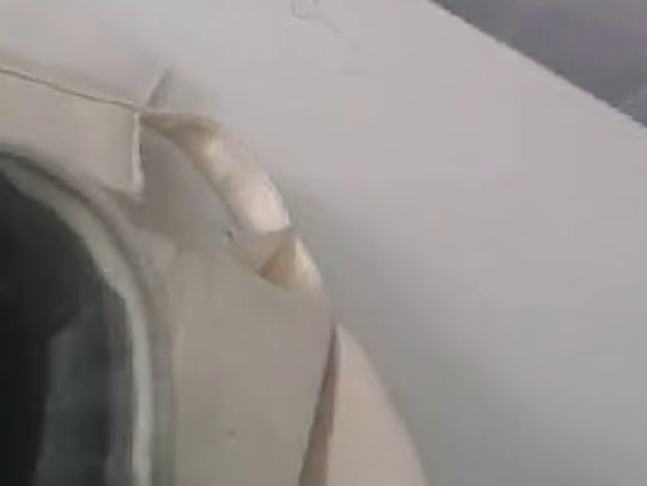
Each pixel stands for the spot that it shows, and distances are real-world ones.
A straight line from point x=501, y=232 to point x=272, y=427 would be 18 cm long.
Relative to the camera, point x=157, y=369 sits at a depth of 29 cm.
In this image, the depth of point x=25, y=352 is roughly 12 cm.
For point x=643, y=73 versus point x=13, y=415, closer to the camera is point x=13, y=415.
